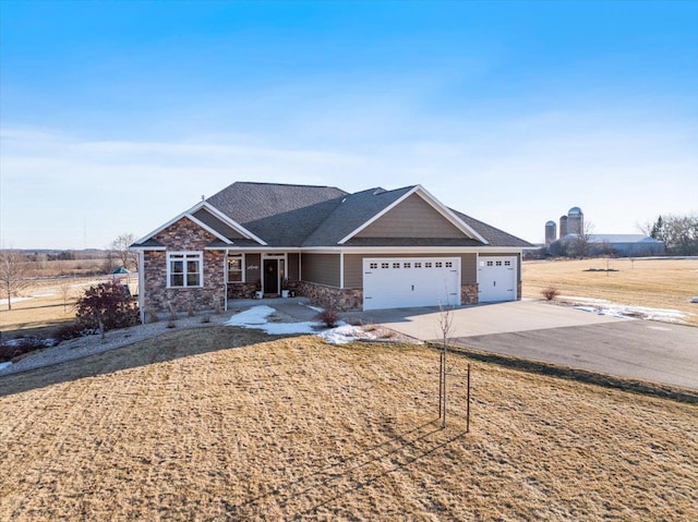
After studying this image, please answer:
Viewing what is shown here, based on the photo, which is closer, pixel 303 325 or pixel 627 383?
pixel 627 383

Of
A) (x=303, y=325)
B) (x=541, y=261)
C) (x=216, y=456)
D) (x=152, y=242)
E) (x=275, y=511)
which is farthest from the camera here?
(x=541, y=261)

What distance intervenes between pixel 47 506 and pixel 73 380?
5310mm

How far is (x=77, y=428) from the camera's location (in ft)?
23.5

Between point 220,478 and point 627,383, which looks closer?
point 220,478

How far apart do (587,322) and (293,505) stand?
47.5ft

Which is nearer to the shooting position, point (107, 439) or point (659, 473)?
point (659, 473)

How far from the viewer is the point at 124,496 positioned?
5.28m

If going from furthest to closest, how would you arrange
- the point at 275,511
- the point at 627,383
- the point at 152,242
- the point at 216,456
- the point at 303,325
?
the point at 152,242
the point at 303,325
the point at 627,383
the point at 216,456
the point at 275,511

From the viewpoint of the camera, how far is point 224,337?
13.1 m

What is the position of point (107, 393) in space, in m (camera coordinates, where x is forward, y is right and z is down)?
(8.77, -4.92, 2.71)

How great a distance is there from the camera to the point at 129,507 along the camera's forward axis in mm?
5066

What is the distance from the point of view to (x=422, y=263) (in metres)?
19.5

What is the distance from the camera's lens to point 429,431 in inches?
275

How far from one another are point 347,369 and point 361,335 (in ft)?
10.6

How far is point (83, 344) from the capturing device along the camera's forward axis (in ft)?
44.5

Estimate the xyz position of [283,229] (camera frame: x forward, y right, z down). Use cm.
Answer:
(2252, -345, -165)

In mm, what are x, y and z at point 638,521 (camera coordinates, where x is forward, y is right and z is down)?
(4781, 3215, 2895)

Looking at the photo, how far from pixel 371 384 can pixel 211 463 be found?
12.7 feet

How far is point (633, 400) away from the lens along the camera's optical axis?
8164 mm

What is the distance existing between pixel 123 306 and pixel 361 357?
11.3 m

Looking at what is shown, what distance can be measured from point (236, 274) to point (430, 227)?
9.70m

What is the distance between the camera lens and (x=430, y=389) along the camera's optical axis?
28.9 ft
